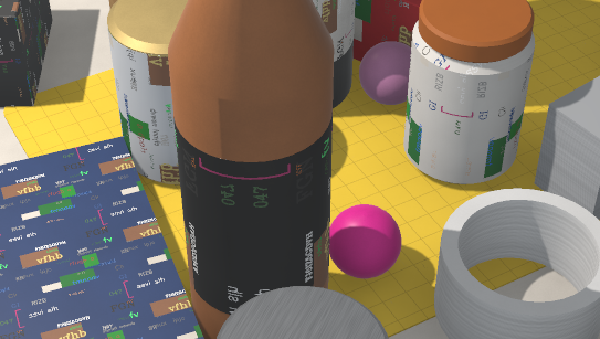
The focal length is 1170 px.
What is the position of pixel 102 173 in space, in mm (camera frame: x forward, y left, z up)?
(713, 121, -3)

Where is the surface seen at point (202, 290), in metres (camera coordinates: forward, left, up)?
(0.612, 0.051, -0.064)

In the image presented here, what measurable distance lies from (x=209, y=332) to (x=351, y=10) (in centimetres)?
24.5

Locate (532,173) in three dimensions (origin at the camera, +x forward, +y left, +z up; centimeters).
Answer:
(74.7, -14.8, -0.3)

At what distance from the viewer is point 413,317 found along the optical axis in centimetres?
66.0

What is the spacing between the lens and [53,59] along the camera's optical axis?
2.751 ft

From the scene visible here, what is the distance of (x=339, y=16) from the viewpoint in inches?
29.40

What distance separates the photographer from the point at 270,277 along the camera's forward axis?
58.7cm

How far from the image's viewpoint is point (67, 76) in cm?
82.3

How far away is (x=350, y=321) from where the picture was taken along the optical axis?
469mm

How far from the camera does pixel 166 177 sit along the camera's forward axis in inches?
28.76

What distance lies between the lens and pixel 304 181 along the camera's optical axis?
553 mm

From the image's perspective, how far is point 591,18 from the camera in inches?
34.33
